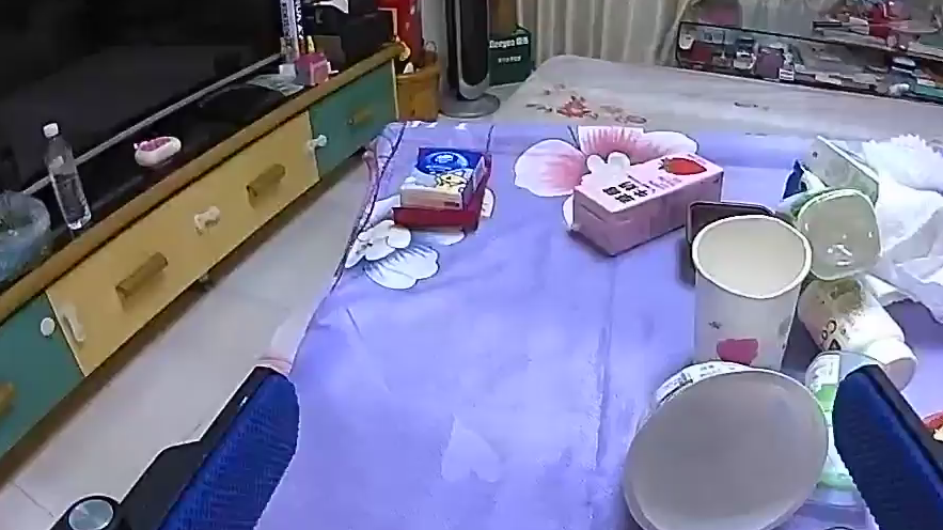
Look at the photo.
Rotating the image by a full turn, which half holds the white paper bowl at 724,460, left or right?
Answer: Right.
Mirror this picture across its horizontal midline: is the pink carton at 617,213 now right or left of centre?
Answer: Right.
